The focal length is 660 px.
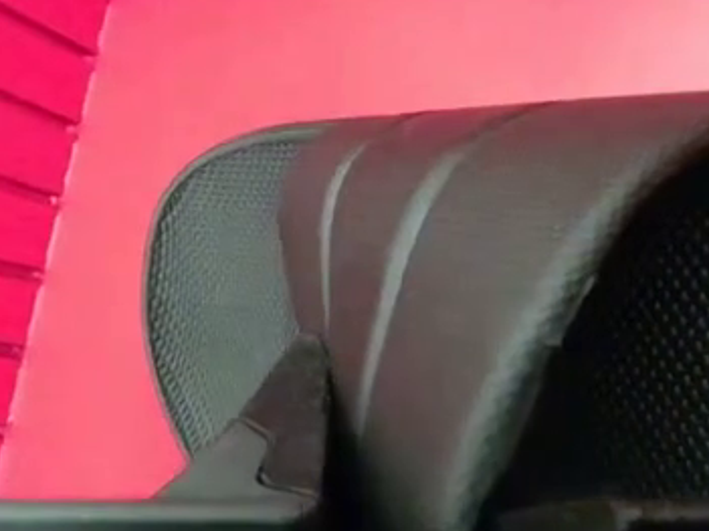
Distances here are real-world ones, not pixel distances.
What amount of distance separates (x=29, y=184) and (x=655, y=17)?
22.2cm

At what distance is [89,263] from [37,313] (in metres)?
0.037

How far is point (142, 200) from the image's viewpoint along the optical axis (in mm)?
229

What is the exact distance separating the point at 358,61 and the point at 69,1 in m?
0.148

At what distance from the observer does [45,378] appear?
240 mm

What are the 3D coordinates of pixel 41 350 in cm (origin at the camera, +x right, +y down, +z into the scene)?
(-12.4, 3.4, 24.6)

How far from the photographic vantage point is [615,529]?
1.51 inches

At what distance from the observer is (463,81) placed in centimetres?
17.0

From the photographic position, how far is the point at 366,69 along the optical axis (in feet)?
0.613

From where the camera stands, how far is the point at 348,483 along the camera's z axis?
0.081 metres

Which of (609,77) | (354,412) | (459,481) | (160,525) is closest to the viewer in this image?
(160,525)

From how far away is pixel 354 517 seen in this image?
0.079 meters

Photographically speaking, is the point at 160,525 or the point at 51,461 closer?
the point at 160,525

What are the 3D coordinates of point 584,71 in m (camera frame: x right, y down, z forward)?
(0.051, -0.044, 0.154)

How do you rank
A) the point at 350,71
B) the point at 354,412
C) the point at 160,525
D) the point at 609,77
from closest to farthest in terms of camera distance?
1. the point at 160,525
2. the point at 354,412
3. the point at 609,77
4. the point at 350,71

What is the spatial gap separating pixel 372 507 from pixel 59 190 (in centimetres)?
22.8

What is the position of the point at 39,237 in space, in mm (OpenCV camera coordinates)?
(-129, -12, 254)

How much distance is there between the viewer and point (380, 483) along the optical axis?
0.076m

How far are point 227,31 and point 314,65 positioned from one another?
0.149 feet

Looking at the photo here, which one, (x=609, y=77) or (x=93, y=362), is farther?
(x=93, y=362)

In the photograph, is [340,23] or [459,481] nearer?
[459,481]

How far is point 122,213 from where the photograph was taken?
0.770ft

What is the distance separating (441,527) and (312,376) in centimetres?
2.9
